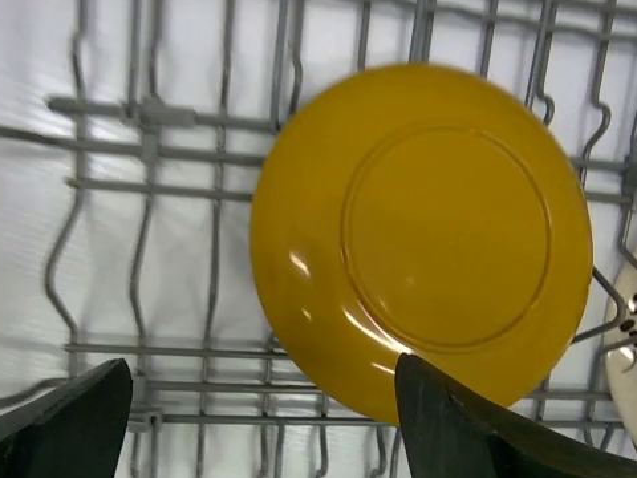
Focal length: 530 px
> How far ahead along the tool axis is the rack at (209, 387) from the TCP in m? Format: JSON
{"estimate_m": 0.042}
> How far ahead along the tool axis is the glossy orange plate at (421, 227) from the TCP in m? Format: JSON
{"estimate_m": 0.067}
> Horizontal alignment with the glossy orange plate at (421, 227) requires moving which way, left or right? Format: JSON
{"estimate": "right"}
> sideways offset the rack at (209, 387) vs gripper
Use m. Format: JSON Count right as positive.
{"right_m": -0.028}
